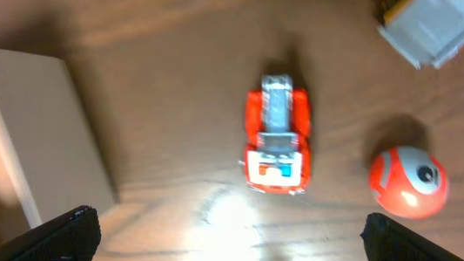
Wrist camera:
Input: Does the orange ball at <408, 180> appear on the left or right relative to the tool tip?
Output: right
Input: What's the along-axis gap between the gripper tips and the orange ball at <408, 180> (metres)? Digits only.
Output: 0.110
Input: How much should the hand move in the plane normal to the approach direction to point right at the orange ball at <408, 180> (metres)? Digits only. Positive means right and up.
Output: (0.139, -0.056)
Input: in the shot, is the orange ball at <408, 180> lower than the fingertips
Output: no
